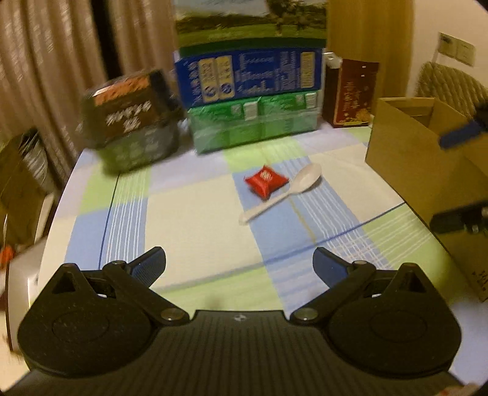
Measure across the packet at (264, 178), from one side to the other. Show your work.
Physical size ~ 3.9 cm
Opposite edges: (258, 171), (275, 191)
Apparent size = sqrt((275 - 258)**2 + (191 - 171)**2) = 26 px
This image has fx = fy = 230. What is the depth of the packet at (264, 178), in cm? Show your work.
Depth = focal length * physical size / apparent size = 230 * 3.9 / 26 = 34.5 cm
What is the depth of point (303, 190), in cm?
33.5
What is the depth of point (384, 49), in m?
0.593
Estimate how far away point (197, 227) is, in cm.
30.7
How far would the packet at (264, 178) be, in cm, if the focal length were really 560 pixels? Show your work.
Depth = focal length * physical size / apparent size = 560 * 3.9 / 26 = 84.0 cm
